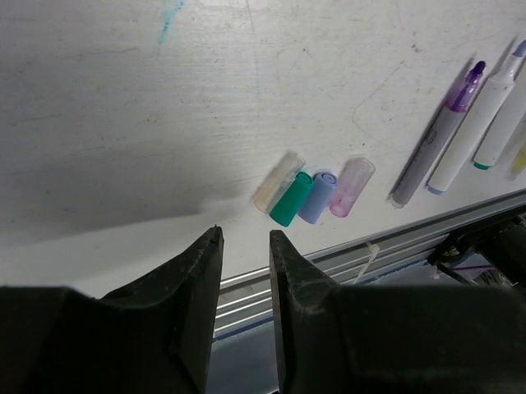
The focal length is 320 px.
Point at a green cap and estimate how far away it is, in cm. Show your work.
Location: (288, 207)
Edge pixels: (277, 221), (310, 176)
Span in pixels = sqrt((310 - 277)**2 + (221 - 176)**2) = 56 px
Physical span ~ 3.0 cm
Depth = focal length * physical span / span in pixels = 320 * 3.0 / 56 = 17.1 cm
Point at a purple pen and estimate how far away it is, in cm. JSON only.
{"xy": [452, 114], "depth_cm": 17.2}
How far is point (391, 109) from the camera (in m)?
0.161
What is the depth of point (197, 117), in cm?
11.8
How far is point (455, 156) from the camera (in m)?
0.211
